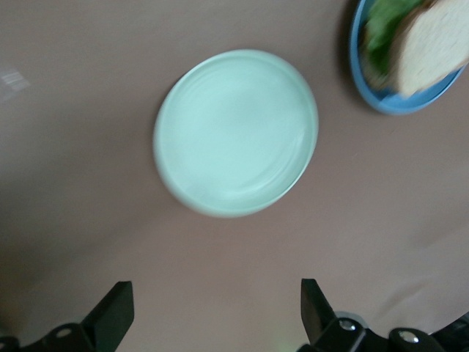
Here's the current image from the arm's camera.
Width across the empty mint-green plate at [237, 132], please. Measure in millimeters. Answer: around 199 millimeters
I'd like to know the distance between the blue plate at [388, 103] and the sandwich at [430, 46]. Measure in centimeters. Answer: around 8.5 centimeters
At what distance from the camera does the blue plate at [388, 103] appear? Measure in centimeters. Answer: around 39.6 centimeters
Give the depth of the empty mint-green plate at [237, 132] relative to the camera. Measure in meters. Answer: around 0.356 meters
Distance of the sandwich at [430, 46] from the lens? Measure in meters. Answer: around 0.327 meters
